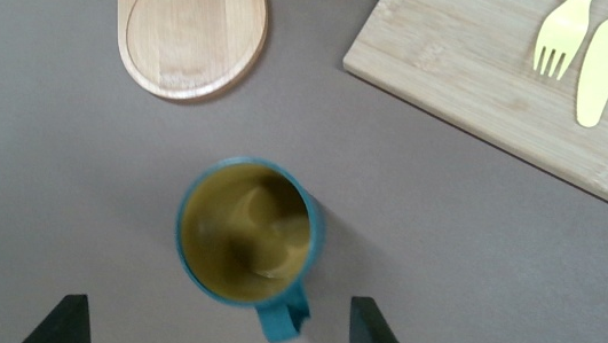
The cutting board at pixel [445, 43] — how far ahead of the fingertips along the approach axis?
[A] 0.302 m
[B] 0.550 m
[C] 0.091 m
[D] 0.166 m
D
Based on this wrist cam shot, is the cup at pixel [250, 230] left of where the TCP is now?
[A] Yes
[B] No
B
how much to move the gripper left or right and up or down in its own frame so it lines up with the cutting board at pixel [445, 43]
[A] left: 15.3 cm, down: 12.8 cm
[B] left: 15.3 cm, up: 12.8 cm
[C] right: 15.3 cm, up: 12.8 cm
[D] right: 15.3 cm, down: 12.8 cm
C
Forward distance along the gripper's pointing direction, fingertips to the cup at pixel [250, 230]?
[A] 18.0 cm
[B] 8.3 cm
A
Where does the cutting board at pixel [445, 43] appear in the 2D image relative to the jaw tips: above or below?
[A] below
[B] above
B
